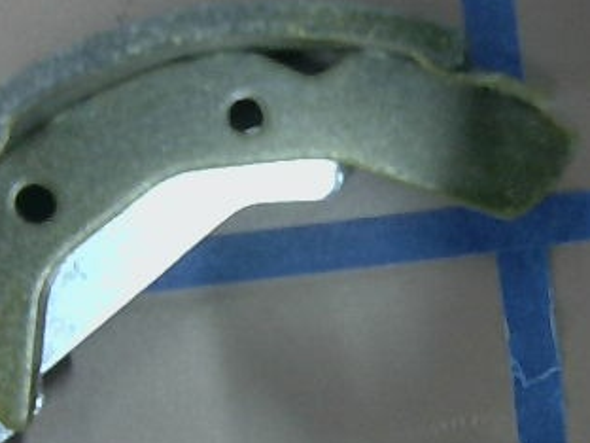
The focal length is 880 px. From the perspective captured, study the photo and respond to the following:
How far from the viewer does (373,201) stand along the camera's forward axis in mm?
174

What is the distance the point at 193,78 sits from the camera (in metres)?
0.16

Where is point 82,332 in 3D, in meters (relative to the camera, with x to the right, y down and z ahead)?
(-0.040, 0.021, 0.174)

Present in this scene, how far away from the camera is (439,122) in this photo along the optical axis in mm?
149

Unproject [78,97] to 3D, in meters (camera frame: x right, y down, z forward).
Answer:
(-0.037, -0.021, 0.160)

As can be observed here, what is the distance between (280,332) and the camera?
181mm

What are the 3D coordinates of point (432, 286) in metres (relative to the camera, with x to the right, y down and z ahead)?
(0.028, 0.013, 0.175)

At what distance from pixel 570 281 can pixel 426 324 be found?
3.0 cm

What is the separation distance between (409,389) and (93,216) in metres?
0.07

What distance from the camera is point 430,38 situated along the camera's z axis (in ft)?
0.46

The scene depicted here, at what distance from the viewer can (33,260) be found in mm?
168

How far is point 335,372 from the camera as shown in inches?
7.08

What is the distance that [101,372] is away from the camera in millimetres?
187

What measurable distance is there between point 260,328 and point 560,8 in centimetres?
8.6

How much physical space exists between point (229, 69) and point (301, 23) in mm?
19

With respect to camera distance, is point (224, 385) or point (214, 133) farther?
point (224, 385)

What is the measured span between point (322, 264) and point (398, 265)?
15 mm

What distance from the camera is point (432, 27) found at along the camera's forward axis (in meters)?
0.14

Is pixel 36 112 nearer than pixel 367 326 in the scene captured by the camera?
Yes

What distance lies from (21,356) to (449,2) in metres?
0.10

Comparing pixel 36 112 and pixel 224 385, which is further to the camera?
pixel 224 385
